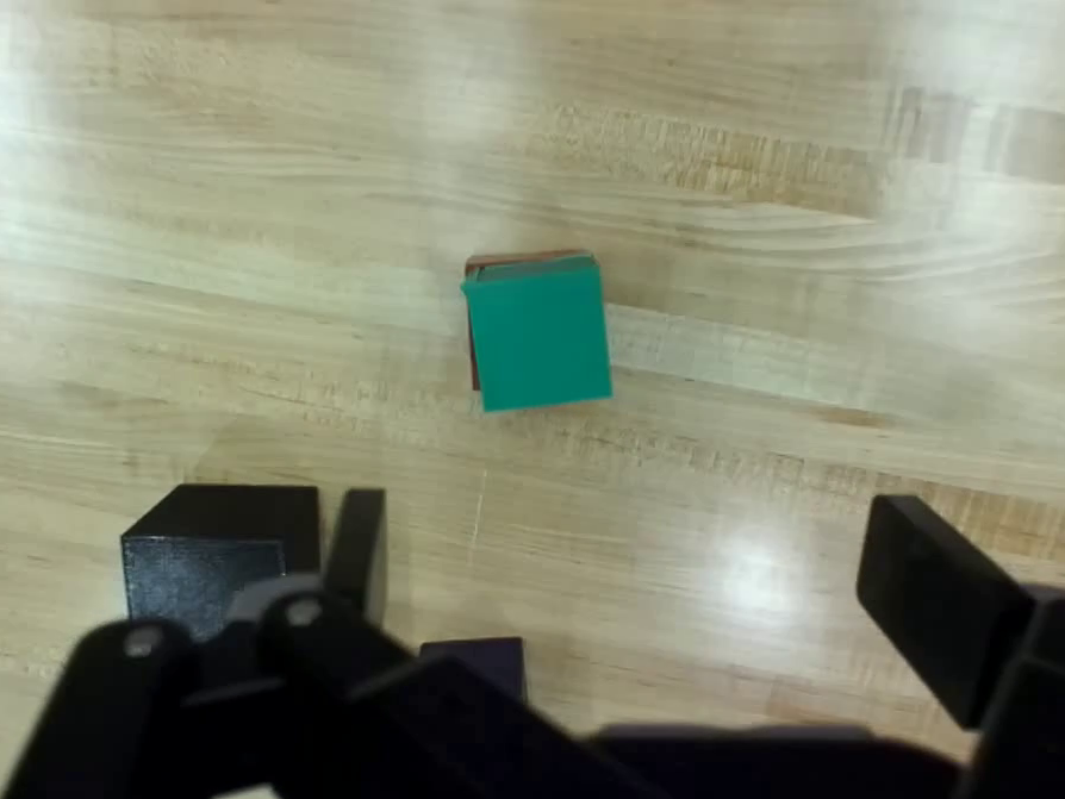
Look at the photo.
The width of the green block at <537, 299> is 5cm.
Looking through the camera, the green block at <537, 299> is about 31cm away.
